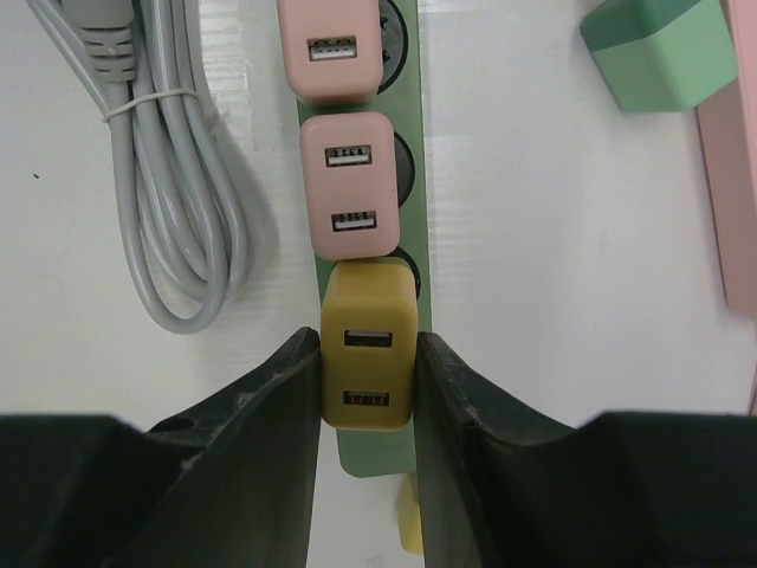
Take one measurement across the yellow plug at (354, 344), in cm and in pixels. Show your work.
Physical size ≈ 2.5 cm
Endpoints: (322, 344), (415, 344)
Apparent size = 415 - 322 = 93 px
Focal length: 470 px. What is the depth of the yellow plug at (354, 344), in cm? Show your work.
Depth = focal length · physical size / apparent size = 470 · 2.5 / 93 = 12.6 cm
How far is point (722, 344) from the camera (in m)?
0.24
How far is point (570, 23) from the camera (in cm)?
19.0
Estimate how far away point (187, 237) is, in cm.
17.3
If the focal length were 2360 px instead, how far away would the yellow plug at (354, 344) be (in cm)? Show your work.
Depth = focal length · physical size / apparent size = 2360 · 2.5 / 93 = 63.4 cm
